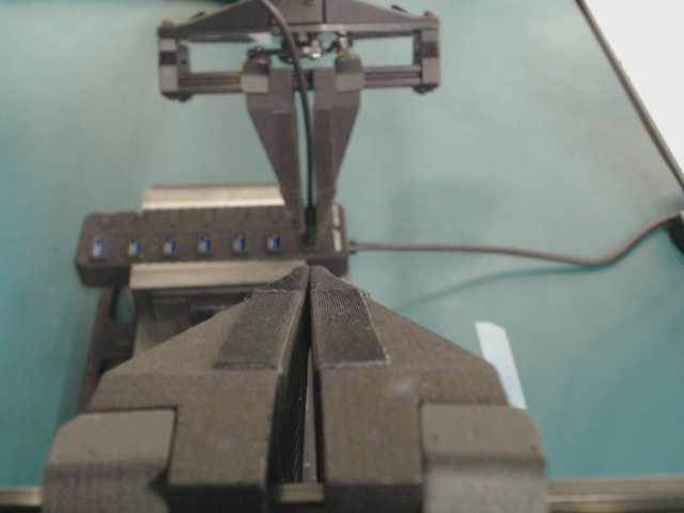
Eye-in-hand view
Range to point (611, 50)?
Point (611, 50) sits about 64.6 centimeters away.
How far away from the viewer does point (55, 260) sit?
46.5 centimeters or so.
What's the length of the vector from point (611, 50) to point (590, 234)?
I'd say 25.2 centimeters.
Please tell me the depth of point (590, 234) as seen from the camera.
Maybe 48.9 centimeters.
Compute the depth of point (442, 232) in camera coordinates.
It's about 48.8 centimeters away.
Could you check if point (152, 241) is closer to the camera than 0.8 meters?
yes
